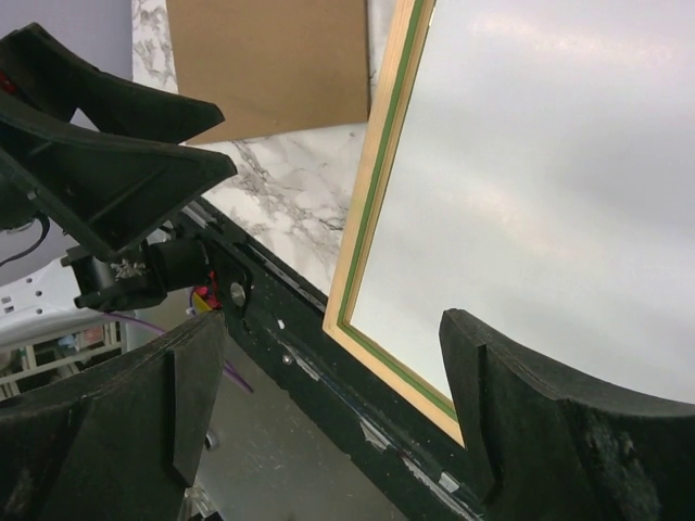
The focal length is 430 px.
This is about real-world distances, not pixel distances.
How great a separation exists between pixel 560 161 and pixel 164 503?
0.241 metres

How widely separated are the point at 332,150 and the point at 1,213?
22.8cm

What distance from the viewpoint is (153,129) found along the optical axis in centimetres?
29.7

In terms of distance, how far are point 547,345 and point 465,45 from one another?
193 millimetres

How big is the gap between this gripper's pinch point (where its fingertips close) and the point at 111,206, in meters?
0.148

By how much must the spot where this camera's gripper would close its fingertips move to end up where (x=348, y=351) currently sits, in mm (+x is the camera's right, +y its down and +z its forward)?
(4, 56, 219)

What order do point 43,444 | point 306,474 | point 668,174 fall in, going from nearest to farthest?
point 43,444, point 668,174, point 306,474

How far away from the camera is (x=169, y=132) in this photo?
30.2 centimetres

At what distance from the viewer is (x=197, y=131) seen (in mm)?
308

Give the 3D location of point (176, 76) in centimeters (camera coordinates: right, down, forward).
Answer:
(-21.0, -22.5, 51.0)

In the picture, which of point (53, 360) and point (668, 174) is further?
point (53, 360)

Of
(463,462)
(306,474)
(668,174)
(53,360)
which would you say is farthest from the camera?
(53,360)

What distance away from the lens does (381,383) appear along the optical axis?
0.380 metres

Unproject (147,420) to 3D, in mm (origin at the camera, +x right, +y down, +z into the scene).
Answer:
(-43, 33, 90)

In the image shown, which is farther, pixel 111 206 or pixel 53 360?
pixel 53 360

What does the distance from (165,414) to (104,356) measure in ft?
9.121

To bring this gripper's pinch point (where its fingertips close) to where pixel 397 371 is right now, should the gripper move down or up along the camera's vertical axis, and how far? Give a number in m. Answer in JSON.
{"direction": "down", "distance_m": 0.067}

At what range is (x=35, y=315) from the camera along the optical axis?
425 millimetres

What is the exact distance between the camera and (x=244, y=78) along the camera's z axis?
1.380 feet

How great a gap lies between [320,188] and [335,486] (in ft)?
1.053

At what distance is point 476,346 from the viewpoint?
0.359 ft

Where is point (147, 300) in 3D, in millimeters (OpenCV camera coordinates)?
(-228, 42, 475)

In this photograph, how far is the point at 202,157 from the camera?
0.755 ft

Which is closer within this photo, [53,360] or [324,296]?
[324,296]

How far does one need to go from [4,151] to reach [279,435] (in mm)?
433

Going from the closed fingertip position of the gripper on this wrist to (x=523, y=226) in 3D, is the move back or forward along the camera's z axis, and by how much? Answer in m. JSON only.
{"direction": "forward", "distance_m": 0.110}

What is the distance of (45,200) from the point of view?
0.200 m
